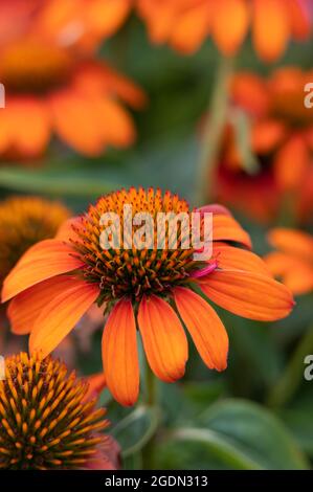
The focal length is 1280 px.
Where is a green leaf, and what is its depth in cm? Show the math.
Location: (231, 441)
Endpoints: (161, 444), (292, 440)
Apparent size = sqrt((292 - 161)^2 + (444 - 440)^2) = 131 px
Physical size: about 4.5 cm
Depth = focal length * physical size / apparent size = 1280 * 4.5 / 131 = 44.0 cm
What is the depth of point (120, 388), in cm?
36.1
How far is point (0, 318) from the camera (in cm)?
47.7
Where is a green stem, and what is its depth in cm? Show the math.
Location: (214, 131)
Endpoints: (200, 204), (226, 58)
Apparent size = sqrt((226 - 200)^2 + (204 - 58)^2) = 148 px
Physical size: about 6.9 cm
Depth = focal length * physical size / apparent size = 1280 * 6.9 / 148 = 59.7 cm
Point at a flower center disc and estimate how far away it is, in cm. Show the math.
Location: (134, 260)
Endpoints: (79, 252), (189, 243)
Apparent size = sqrt((189 - 79)^2 + (252 - 243)^2) = 110 px
Physical size: about 3.4 cm
Depth = focal length * physical size / apparent size = 1280 * 3.4 / 110 = 39.6 cm
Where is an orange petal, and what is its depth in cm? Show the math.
Location: (121, 354)
Endpoints: (119, 300), (125, 405)
Apparent size = sqrt((125 - 119)^2 + (405 - 300)^2) = 105 px
Physical size: about 3.0 cm
Depth = focal length * physical size / apparent size = 1280 * 3.0 / 105 = 36.6 cm
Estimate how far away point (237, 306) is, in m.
0.378
